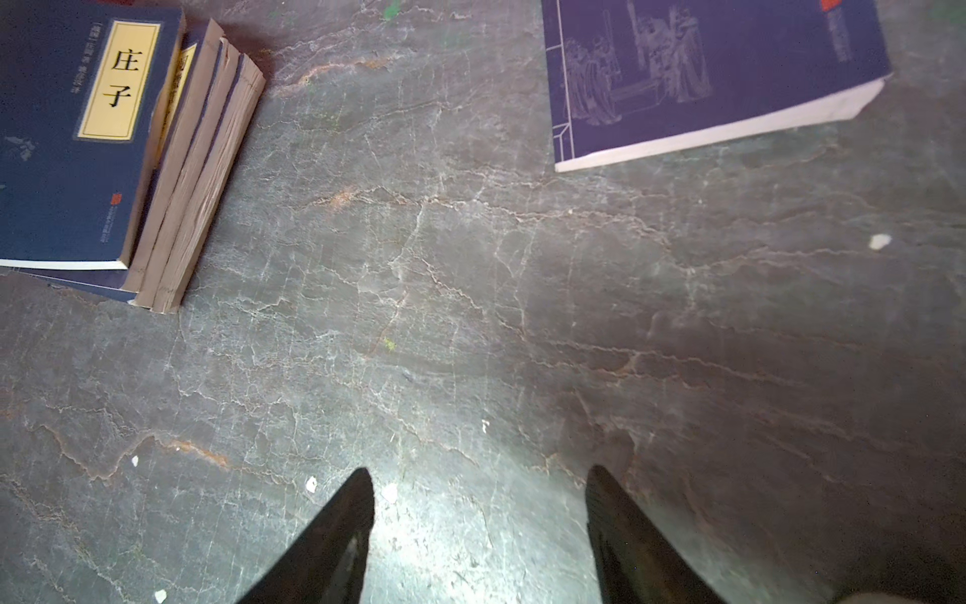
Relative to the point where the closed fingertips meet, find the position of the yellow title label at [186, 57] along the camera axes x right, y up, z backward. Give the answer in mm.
(-199, 204, -135)

